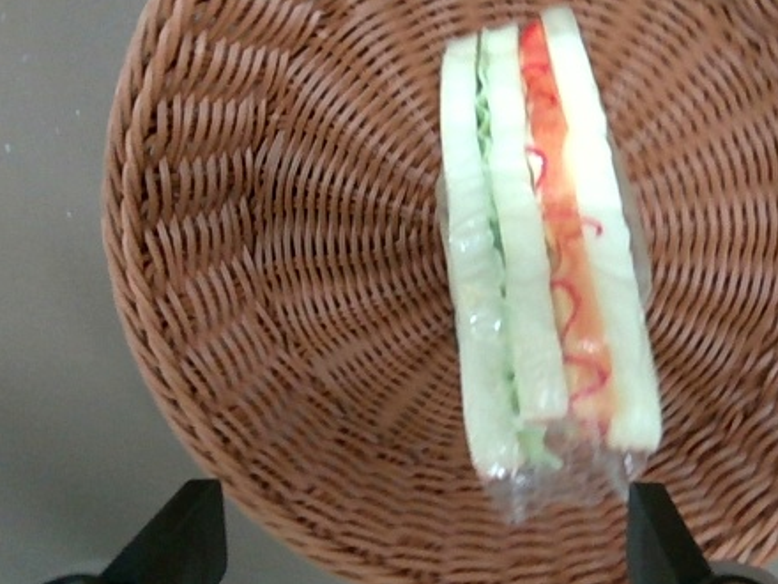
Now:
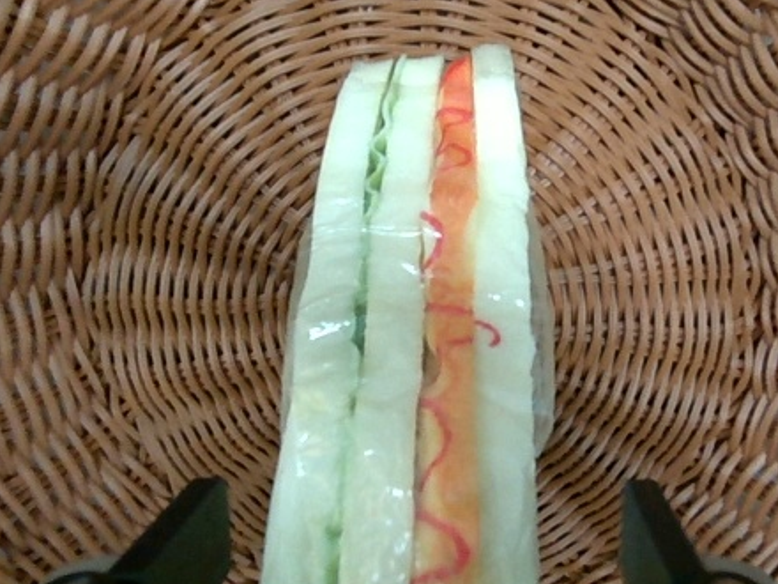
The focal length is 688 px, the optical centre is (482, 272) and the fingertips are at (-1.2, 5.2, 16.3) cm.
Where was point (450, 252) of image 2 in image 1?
[553, 172]
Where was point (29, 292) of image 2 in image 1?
[220, 266]
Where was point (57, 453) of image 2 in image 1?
[260, 389]
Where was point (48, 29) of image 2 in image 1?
[214, 58]
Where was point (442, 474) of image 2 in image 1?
[577, 326]
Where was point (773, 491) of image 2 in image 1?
out of view
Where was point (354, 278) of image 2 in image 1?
[485, 202]
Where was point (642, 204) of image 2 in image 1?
[697, 118]
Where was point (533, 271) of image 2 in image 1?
[619, 179]
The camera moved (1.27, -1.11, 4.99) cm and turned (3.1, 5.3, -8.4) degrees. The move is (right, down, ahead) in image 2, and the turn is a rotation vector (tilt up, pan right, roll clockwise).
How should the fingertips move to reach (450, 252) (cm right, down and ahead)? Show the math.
In image 1: (553, 172)
Lens distortion: small
Corrected for the turn = (553, 172) rotated by (-3.1, -5.3, 8.4) degrees = (500, 217)
Disparity in x = 500 - 450 = 50 px
Pixels from centre = 500 - 482 = 18 px
Depth = (focal length * move right - pixels from centre * move ahead) / disparity = (688 * 1.27 - 18 * 4.99) / 50 = (873.76 - 89.82) / 50 = 783.94 / 50 = 15.7 cm
Right of the camera = (x - centre x) * depth / focal length = (450 - 482) * 15.7 / 688 = -0.7 cm
Down from the camera = (y - centre y) * depth / focal length = (252 - 272) * 15.7 / 688 = -0.5 cm
Offset = (right, down, depth) - fingertips = (-0.7, -0.5, 15.7) - (-1.2, 5.2, 16.3) = (0.5, -5.7, -0.6) cm
Between the fingers? no
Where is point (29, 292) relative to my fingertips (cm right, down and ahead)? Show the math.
In image 1: (220, 266)
Lens distortion: small
Corrected for the turn = (220, 266) rotated by (-3.1, -5.3, 8.4) degrees = (146, 259)
Disparity in x = 146 - 29 = 117 px
Pixels from centre = 146 - 482 = -336 px
Depth = (focal length * move right - pixels from centre * move ahead) / disparity = (688 * 1.27 - (-336) * 4.99) / 117 = (873.76 - (-1676.64)) / 117 = 2550.4 / 117 = 21.8 cm
Right of the camera ~ -14.5 cm
Down from the camera ~ 0.6 cm
Offset = (right, down, depth) - fingertips = (-14.5, 0.6, 21.8) - (-1.2, 5.2, 16.3) = (-13.3, -4.6, 5.5) cm
Between the fingers? no
